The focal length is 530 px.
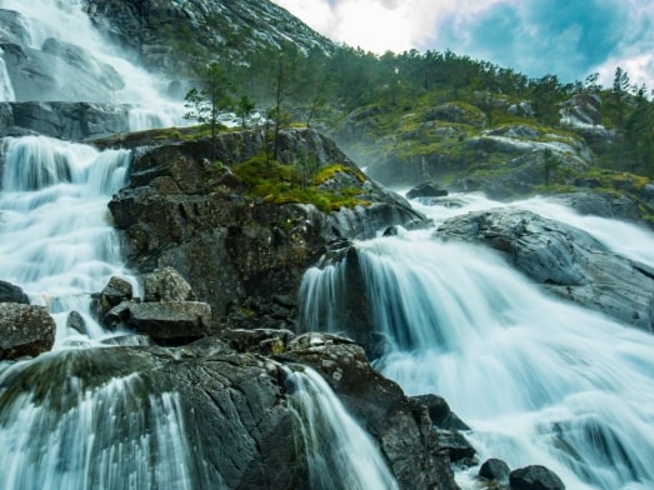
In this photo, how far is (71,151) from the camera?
28.1 metres

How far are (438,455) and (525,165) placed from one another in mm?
55802

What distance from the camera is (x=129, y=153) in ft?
90.4

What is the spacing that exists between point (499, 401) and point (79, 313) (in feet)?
43.8

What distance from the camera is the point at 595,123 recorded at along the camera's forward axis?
86.9 metres

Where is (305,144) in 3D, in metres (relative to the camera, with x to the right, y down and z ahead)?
(-1.46, -6.17, 31.77)

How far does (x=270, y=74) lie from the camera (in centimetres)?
6353

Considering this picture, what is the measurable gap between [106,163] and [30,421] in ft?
72.3

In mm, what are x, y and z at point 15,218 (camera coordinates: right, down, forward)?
(-14499, -1233, 22363)

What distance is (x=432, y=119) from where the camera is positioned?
77877 mm

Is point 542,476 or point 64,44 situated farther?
point 64,44

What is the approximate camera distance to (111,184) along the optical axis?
2653cm

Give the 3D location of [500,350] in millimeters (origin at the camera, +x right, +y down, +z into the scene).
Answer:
(5938, 3667, 20236)

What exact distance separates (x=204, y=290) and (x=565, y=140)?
64703mm

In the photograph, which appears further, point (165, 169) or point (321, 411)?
point (165, 169)

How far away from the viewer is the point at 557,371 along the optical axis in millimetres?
19173

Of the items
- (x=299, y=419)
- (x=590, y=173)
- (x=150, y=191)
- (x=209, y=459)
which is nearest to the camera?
(x=209, y=459)

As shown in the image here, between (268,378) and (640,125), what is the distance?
78.2 m

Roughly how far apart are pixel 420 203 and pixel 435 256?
2350cm

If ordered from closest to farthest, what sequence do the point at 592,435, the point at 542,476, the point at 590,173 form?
1. the point at 542,476
2. the point at 592,435
3. the point at 590,173

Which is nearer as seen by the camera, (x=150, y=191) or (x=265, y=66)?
(x=150, y=191)

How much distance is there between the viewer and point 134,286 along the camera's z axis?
1870 centimetres

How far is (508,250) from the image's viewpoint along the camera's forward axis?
2684 centimetres
